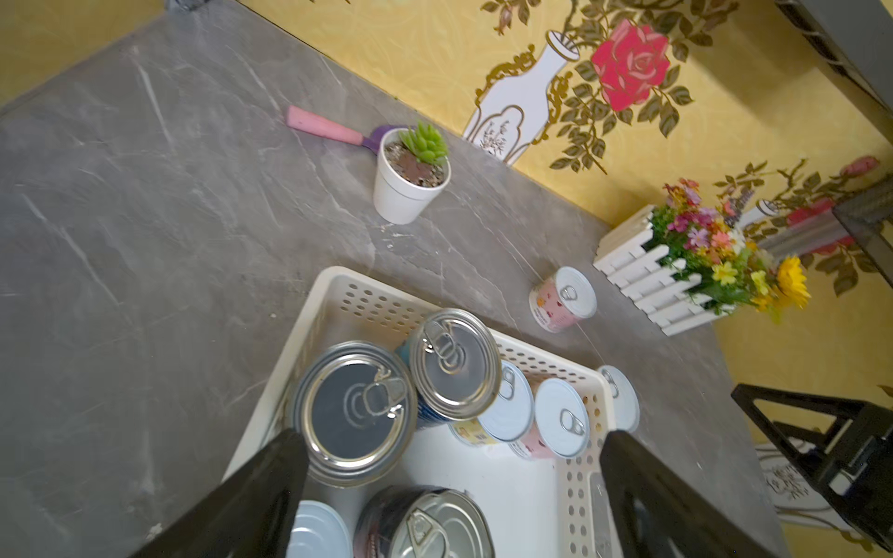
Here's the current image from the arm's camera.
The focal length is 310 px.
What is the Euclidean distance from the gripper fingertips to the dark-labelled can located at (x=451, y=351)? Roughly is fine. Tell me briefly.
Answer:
My estimate: 17 cm.
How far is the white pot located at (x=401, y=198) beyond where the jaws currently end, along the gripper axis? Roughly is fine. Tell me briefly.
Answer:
32 cm ahead.
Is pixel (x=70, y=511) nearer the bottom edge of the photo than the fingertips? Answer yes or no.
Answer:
Yes.
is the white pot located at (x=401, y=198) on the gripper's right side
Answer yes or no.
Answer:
No
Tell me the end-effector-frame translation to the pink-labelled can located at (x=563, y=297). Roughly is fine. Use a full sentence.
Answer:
It's 16 cm right, 14 cm down and 31 cm forward in the gripper's frame.
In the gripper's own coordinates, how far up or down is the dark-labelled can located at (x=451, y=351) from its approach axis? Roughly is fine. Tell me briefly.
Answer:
Move the gripper 9 cm down.
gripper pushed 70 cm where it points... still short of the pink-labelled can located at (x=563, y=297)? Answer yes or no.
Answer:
No
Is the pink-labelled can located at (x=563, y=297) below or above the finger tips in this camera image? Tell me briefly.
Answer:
In the camera image, the pink-labelled can located at (x=563, y=297) is above the finger tips.
